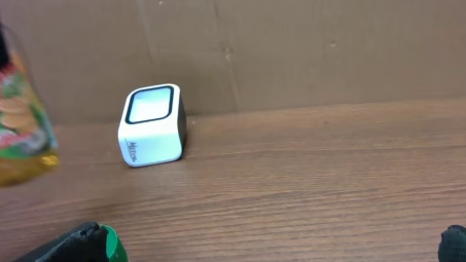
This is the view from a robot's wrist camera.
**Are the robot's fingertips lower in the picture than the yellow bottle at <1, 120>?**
yes

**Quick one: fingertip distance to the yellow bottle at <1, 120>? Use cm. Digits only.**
29.3

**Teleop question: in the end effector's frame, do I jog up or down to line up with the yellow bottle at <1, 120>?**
down

